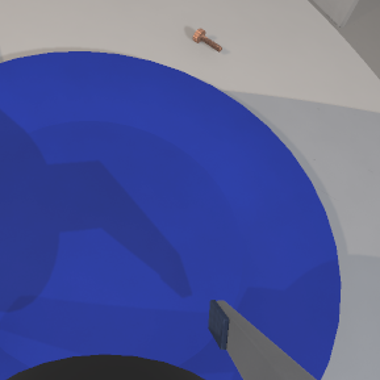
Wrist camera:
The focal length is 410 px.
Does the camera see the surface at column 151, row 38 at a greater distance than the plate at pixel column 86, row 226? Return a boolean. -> True
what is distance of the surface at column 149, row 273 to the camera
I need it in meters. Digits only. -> 0.188
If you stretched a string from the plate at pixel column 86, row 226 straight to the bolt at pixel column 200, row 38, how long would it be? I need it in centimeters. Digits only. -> 19.1
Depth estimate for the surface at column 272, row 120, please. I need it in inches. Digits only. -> 11.2
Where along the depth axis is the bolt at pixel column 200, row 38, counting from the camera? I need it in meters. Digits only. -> 0.311
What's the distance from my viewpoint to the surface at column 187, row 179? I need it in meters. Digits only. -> 0.226
